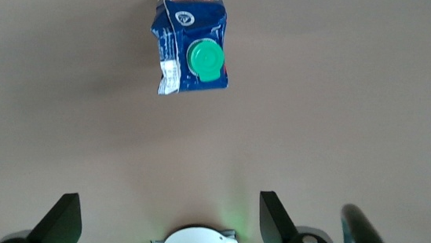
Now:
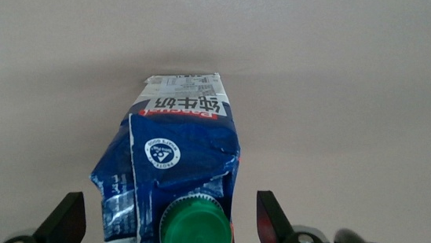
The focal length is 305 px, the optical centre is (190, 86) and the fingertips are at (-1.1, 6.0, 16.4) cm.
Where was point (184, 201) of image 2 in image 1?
[198, 41]
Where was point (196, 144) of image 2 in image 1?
[202, 13]
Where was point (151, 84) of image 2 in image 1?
out of view
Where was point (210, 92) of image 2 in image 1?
out of view
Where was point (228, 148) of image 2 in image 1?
[220, 13]
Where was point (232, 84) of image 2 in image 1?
out of view
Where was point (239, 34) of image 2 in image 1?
out of view
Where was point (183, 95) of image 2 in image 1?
out of view
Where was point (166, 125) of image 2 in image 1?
[185, 5]
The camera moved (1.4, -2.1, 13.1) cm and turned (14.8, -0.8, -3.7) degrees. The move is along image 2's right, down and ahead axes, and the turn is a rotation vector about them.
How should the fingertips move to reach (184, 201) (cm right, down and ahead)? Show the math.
In image 1: (198, 41)
Lens distortion: small
Corrected for the turn = (198, 41) rotated by (-14.8, 0.8, 3.7) degrees = (203, 121)
Disparity in y = 121 − 201 = -80 px
Pixels from centre = 121 − 86 = 35 px
Depth = (focal length × move down − pixels from centre × move ahead) / disparity = (305 × (-2.1) − 35 × 13.1) / (-80) = (-640.5 − 458.5) / (-80) = -1099 / (-80) = 13.7 cm
Right of the camera = (x − centre x) × depth / focal length = (184 − 190) × 13.7 / 305 = -0.3 cm
Down from the camera = (y − centre y) × depth / focal length = (201 − 86) × 13.7 / 305 = 5.2 cm
From the fingertips = (right, down, depth) − fingertips = (-0.3, 5.2, 13.7) − (-1.1, 6.0, 16.4) = (0.8, -0.8, -2.7) cm
Would closing now pinch that exact spot? maybe
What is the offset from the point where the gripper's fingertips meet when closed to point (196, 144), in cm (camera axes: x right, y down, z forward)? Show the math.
In image 1: (202, 13)
Lens distortion: small
Corrected for the turn = (202, 13) rotated by (-14.8, 0.8, 3.7) degrees = (208, 94)
Disparity in y = 94 − 144 = -50 px
Pixels from centre = 94 − 86 = 8 px
Depth = (focal length × move down − pixels from centre × move ahead) / disparity = (305 × (-2.1) − 8 × 13.1) / (-50) = (-640.5 − 104.8) / (-50) = -745.3 / (-50) = 14.9 cm
Right of the camera = (x − centre x) × depth / focal length = (196 − 190) × 14.9 / 305 = 0.3 cm
Down from the camera = (y − centre y) × depth / focal length = (144 − 86) × 14.9 / 305 = 2.8 cm
From the fingertips = (right, down, depth) − fingertips = (0.3, 2.8, 14.9) − (-1.1, 6.0, 16.4) = (1.4, -3.2, -1.5) cm
Would closing now pinch that exact spot? no
